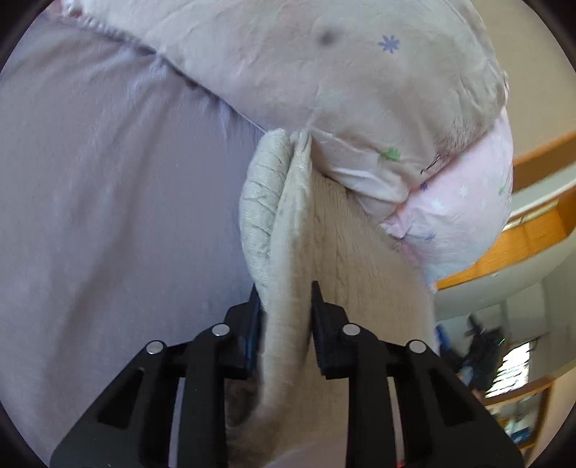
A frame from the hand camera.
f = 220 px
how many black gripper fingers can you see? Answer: two
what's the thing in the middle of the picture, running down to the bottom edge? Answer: a beige piece of cloth
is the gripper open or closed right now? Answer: slightly open
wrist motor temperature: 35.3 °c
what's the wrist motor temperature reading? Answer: the wrist motor is at 35.3 °c.
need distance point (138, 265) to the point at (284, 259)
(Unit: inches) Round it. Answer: 3in
